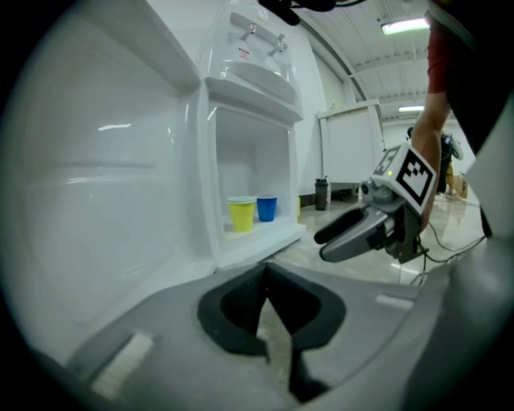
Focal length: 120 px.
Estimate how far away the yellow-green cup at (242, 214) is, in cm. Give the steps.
Physical span: about 5.7 cm
Edge pixels: (230, 214), (254, 214)
Apparent span = 254 - 230 = 24 px
Distance from the camera = focal length * physical span / apparent span = 120 * 5.7 / 24 = 28.5 cm
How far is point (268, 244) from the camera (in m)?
0.297
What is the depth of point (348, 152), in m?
0.807
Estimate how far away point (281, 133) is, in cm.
35.2
